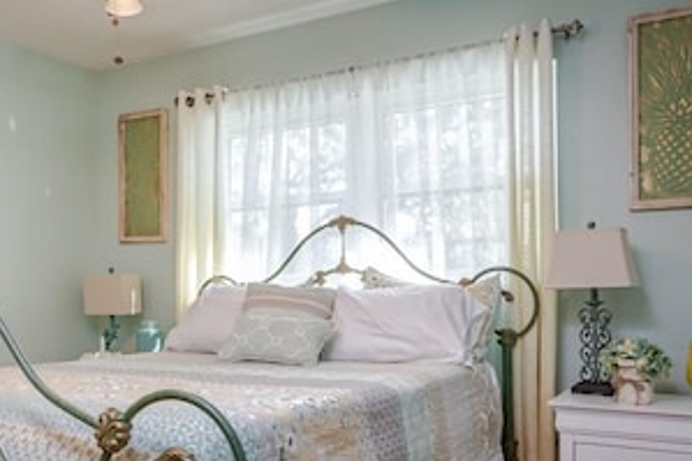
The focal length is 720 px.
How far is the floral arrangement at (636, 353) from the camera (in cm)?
270.3
